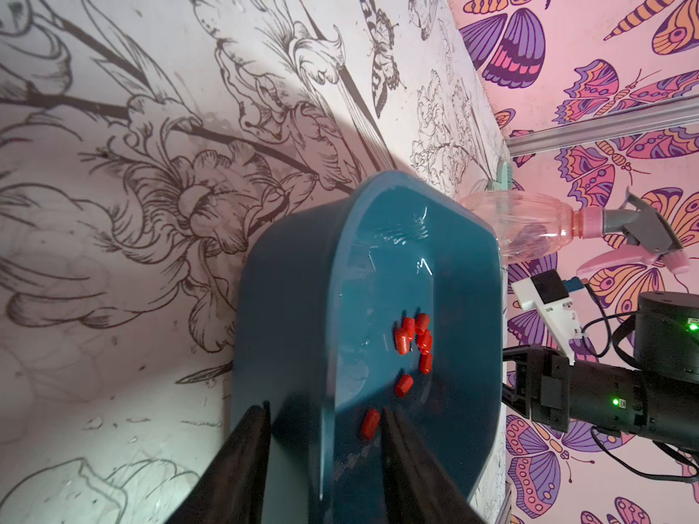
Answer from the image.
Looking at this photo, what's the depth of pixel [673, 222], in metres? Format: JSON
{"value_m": 0.593}
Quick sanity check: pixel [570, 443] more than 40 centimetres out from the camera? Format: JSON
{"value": true}
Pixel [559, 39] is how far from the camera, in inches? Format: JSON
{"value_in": 18.0}
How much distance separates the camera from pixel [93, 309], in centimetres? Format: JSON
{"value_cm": 8.8}
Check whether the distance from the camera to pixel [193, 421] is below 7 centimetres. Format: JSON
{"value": false}
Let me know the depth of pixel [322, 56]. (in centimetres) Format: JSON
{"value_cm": 17.8}
